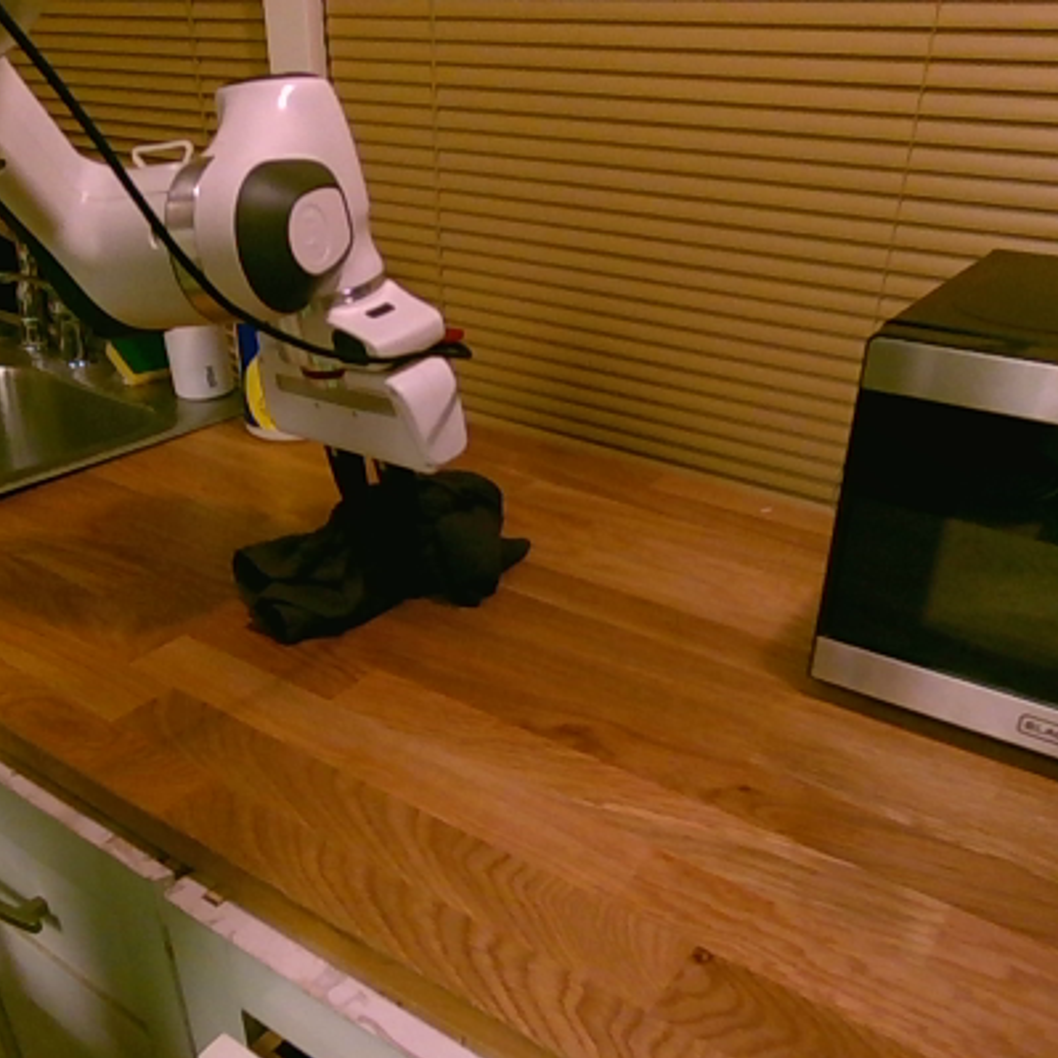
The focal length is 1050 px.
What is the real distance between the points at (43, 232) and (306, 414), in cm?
23.8
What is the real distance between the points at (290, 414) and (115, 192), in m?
0.231
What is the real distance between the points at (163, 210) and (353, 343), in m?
0.140
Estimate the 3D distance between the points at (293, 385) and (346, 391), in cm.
7.0
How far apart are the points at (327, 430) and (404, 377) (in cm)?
12.2
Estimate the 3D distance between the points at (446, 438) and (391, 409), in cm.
4.5
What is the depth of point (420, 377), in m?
0.692
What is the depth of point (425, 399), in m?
0.694
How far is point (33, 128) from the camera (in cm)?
56.9
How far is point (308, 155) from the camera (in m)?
0.625
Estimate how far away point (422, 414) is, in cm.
69.4
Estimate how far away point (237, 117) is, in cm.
61.8
